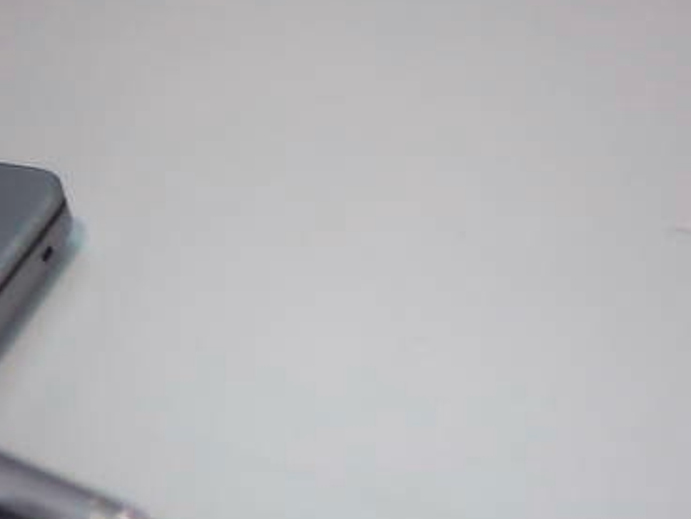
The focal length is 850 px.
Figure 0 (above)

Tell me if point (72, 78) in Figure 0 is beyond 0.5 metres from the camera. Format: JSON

{"result": false}

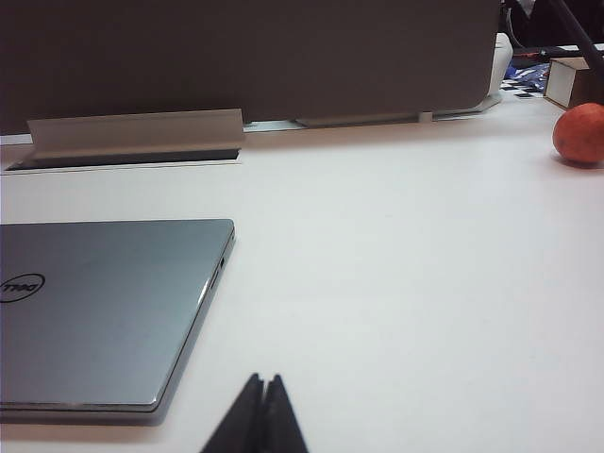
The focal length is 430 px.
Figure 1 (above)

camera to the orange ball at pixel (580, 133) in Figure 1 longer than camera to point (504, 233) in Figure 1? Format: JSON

{"result": true}

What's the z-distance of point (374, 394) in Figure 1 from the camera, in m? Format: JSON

{"result_m": 0.27}

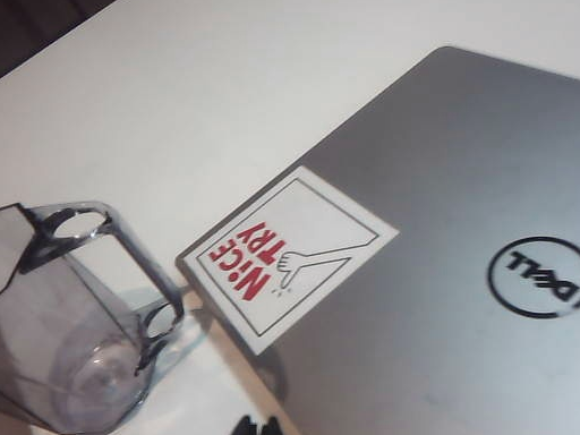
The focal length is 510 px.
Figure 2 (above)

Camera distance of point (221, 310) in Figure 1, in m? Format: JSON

{"result_m": 0.35}

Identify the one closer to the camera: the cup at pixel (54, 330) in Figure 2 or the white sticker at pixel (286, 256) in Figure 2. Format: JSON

{"result": "cup"}

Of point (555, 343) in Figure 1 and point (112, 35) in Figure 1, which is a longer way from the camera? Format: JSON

{"result": "point (112, 35) in Figure 1"}

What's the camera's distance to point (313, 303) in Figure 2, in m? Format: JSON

{"result_m": 0.24}

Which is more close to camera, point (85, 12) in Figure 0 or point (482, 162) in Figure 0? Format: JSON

{"result": "point (482, 162) in Figure 0"}

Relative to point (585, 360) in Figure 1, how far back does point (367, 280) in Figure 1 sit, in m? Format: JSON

{"result_m": 0.09}

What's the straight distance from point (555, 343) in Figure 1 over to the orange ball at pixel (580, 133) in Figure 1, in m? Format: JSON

{"result_m": 0.35}

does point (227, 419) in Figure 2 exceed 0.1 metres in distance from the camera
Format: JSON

{"result": true}

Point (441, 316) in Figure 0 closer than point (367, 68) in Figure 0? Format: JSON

{"result": true}

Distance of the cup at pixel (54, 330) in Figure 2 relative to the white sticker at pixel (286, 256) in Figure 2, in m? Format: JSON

{"result_m": 0.11}

